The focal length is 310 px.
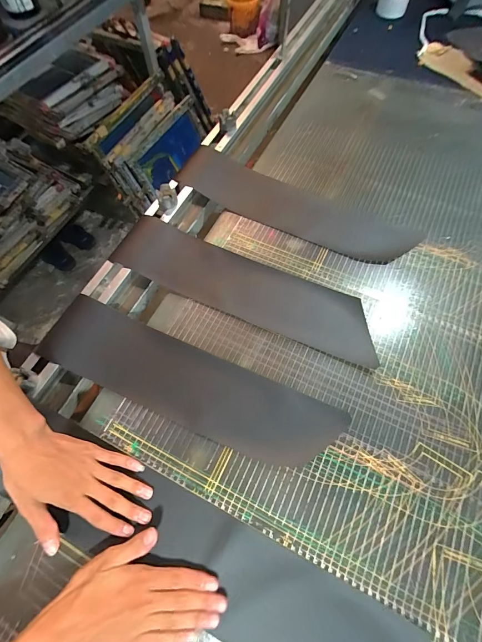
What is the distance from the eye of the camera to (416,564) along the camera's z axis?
1.247 feet

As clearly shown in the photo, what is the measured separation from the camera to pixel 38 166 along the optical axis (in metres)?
1.265

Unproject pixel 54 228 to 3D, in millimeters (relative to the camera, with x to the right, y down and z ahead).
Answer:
(-789, -393, 1310)

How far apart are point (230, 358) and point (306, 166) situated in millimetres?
495

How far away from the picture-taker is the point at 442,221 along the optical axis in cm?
61.7

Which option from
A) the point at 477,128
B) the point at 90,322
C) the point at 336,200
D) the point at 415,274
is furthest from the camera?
the point at 477,128

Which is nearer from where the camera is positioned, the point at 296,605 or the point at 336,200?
the point at 296,605

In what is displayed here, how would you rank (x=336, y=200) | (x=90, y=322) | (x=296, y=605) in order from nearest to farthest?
(x=296, y=605) < (x=90, y=322) < (x=336, y=200)

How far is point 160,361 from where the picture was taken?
0.488 m

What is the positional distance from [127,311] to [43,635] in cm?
40.3

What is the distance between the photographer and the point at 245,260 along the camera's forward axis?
570mm

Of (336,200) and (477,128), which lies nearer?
(336,200)

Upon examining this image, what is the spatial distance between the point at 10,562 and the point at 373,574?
44.9 cm

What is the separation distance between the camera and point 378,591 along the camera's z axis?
36.9cm

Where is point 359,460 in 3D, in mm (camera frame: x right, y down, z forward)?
(164, 193, 429)

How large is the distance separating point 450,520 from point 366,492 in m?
0.106

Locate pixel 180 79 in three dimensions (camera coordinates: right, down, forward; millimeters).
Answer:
(-291, -1159, 1486)

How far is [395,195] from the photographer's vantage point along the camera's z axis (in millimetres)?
670

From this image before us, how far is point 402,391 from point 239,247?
0.364 m

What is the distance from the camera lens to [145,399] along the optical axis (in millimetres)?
469

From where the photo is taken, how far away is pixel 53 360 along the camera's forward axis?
1.544ft

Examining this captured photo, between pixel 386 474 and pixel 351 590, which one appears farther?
pixel 386 474

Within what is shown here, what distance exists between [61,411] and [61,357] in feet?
0.267
